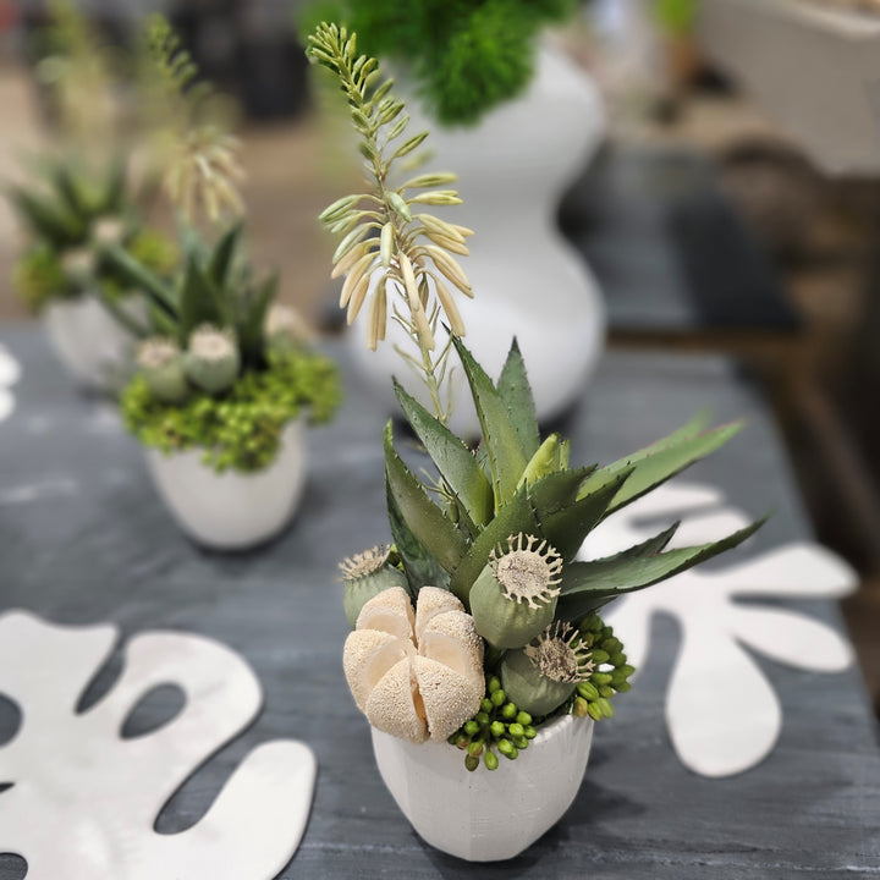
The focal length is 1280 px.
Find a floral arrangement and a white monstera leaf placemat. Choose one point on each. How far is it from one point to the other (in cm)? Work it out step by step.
Floral arrangement: pixel (485, 506), depth ≈ 58.3 cm
White monstera leaf placemat: pixel (724, 626), depth ≈ 74.3 cm
Offset across the image ≈ 16.4 cm
Depth offset = 74.3 − 58.3 = 16.0 cm
Distance = √(offset across the image² + depth offset²) = √(16.4² + 16.0²) = 22.9 cm
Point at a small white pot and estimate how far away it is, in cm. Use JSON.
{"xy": [485, 793], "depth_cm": 56.3}
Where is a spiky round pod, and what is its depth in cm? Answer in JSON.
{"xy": [516, 593], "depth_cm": 51.8}
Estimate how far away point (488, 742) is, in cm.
55.1
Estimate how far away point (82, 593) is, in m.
0.789
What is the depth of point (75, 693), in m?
0.702
